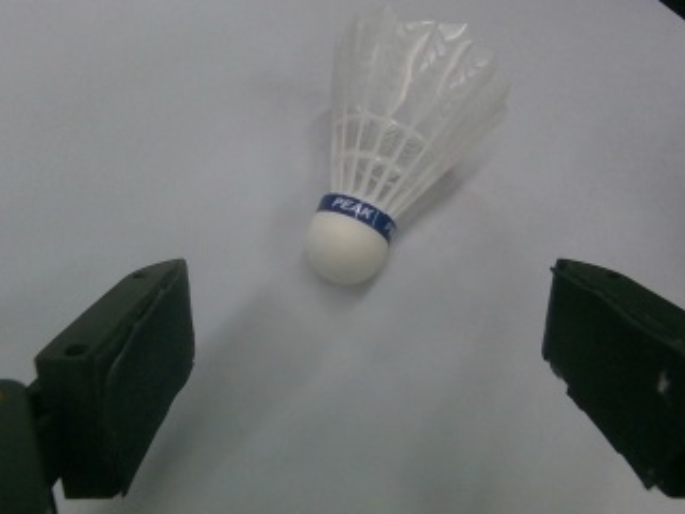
From the look of it, the shuttlecock seen at (399, 161) is 5.5 in from the camera.
Looking at the spot at (399, 153) and the spot at (572, 95), the camera sits closer to the spot at (399, 153).
Taking depth into account, the spot at (354, 470) and the shuttlecock seen at (399, 161) are 3.5 in apart.
The vector from the spot at (649, 350) to the spot at (645, 262) has a length of 6.3 in.
The spot at (656, 305) appears at a camera distance of 3.0 in.
In the real scene, the spot at (497, 478) and the spot at (572, 95) are separated by 7.7 in, point to point.
